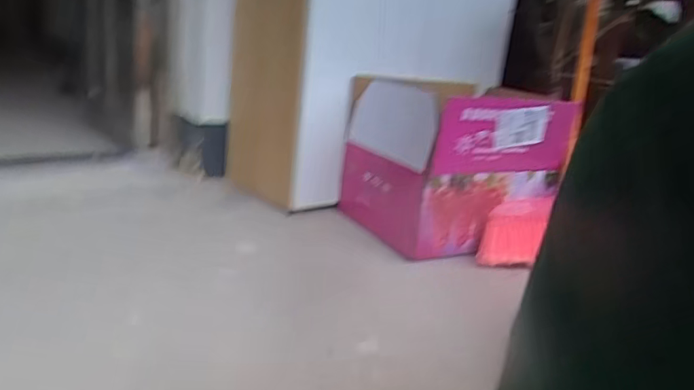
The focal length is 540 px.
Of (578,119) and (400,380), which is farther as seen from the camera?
(578,119)

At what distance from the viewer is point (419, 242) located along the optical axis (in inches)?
39.90

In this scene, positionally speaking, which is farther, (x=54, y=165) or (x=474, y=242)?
(x=54, y=165)

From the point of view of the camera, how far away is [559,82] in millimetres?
1304

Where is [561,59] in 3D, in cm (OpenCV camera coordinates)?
(51.4, -32.5, 129.4)

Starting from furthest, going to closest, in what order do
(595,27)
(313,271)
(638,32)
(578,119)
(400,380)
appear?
(638,32)
(595,27)
(578,119)
(313,271)
(400,380)

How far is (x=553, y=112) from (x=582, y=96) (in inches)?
5.12

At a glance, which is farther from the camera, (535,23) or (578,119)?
(535,23)

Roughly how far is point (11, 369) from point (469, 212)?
2.555 ft

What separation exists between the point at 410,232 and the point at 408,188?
88mm

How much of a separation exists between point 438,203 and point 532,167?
0.254 metres

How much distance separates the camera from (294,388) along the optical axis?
0.645 m

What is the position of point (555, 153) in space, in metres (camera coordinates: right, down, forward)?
(0.433, -0.087, 1.121)

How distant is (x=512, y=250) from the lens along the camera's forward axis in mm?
1028

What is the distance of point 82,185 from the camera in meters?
1.155

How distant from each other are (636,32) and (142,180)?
1.387 m

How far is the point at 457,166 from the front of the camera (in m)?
0.986

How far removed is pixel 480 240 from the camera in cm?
107.9

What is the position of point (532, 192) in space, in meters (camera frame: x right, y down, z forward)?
(0.384, -0.005, 1.115)

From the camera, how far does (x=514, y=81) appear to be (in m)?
1.399

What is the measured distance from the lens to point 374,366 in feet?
2.220

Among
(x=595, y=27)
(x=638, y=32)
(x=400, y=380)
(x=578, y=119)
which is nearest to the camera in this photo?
(x=400, y=380)

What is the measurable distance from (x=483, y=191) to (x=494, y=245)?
10.6cm
